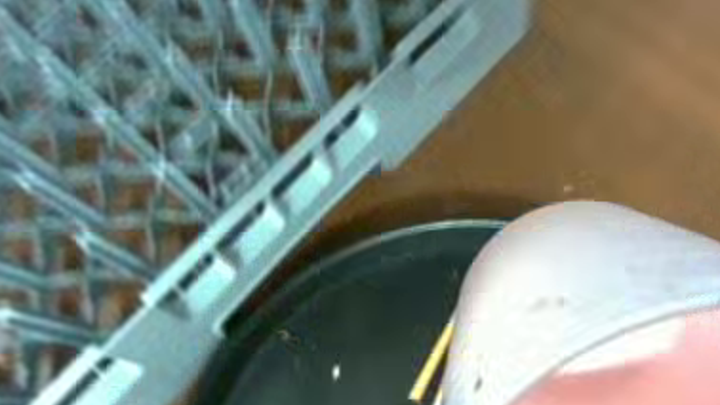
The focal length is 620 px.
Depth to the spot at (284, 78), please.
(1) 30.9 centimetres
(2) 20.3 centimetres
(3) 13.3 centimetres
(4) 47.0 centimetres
(4) 47.0 centimetres
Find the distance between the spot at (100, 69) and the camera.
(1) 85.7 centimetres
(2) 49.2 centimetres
(2) 49.2 centimetres
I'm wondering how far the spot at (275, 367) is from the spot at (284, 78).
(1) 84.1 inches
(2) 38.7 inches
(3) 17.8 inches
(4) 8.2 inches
(4) 8.2 inches
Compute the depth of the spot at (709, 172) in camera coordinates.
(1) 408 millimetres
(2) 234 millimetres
(1) 408 millimetres
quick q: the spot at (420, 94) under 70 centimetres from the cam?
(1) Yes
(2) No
(1) Yes
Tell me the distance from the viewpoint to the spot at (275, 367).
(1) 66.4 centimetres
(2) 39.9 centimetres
(2) 39.9 centimetres
